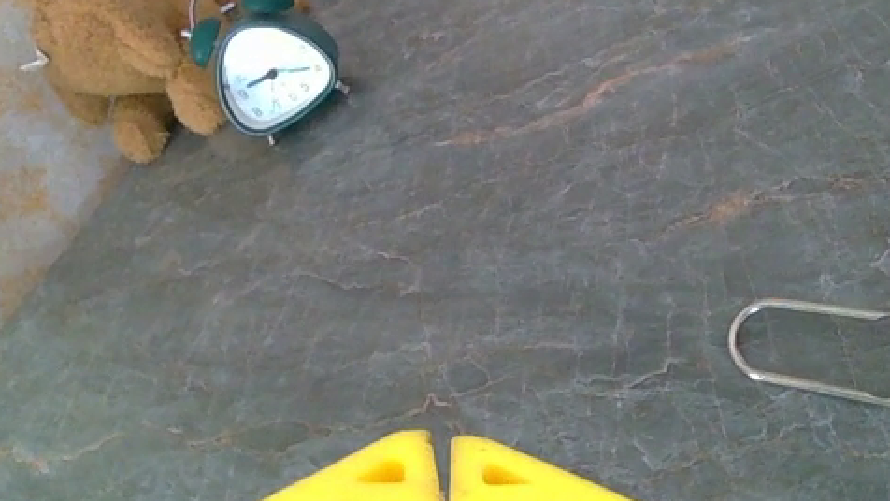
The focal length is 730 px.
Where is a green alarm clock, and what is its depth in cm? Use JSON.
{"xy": [270, 58], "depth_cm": 50.3}
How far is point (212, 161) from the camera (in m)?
0.579
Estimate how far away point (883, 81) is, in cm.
30.4
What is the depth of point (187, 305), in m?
0.469
